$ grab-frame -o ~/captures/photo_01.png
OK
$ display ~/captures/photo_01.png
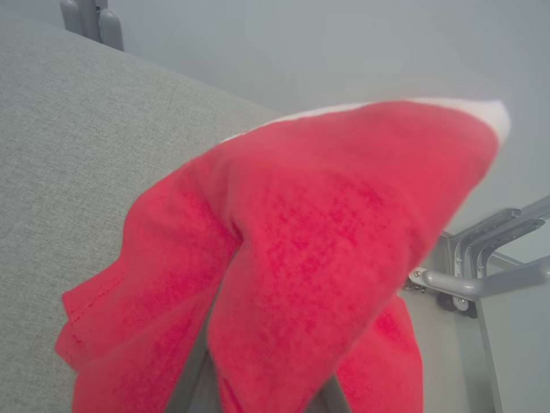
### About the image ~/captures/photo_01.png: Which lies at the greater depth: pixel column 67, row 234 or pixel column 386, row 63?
Pixel column 386, row 63.

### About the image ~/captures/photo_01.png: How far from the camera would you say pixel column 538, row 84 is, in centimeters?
45.1 centimetres.

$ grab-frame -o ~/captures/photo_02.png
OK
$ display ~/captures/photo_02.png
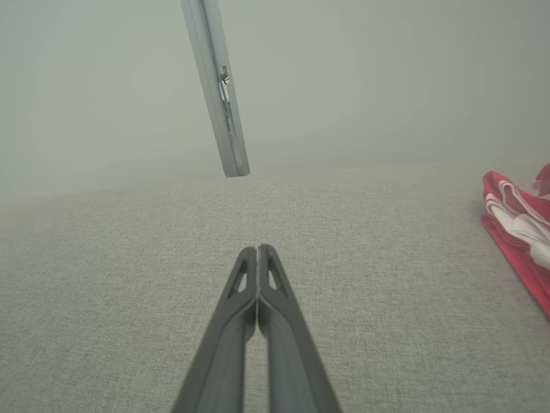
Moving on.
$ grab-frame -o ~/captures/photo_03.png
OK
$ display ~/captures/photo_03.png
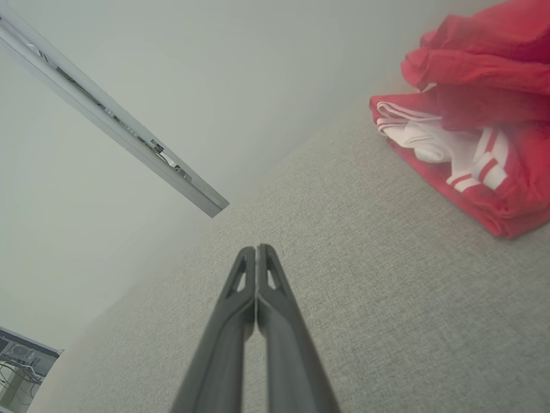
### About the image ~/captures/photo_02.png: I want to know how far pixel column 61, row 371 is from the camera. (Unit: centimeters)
18.6 centimetres.

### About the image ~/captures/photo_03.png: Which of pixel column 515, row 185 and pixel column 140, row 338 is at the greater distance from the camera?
Pixel column 140, row 338.

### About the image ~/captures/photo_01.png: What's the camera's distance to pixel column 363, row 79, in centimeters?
51.9 centimetres.

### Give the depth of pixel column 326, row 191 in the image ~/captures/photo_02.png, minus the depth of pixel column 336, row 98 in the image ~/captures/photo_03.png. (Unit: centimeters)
-29.3 centimetres.

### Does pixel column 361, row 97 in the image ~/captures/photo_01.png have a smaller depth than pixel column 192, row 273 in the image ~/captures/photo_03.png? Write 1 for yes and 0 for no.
0

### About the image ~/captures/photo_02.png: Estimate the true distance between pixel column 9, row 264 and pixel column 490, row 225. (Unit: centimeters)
50.4 centimetres.

